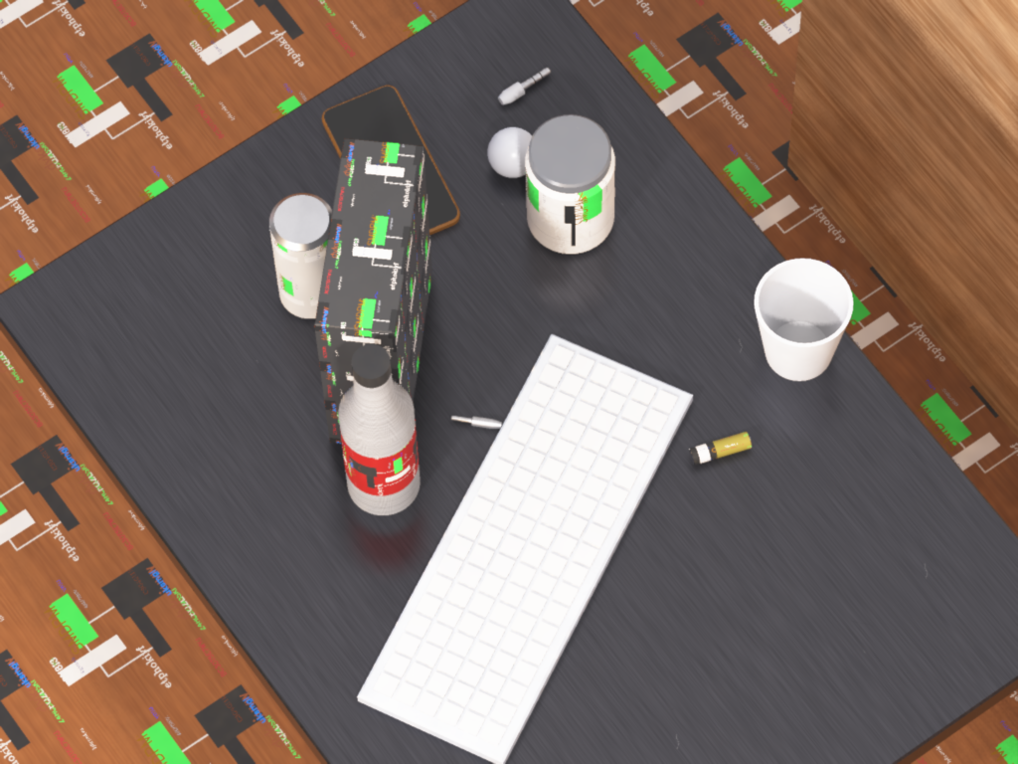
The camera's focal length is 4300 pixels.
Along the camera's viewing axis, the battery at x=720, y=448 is 12 ft out.
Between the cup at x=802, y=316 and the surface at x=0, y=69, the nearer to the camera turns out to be the cup at x=802, y=316.
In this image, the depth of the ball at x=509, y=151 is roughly 12 ft.
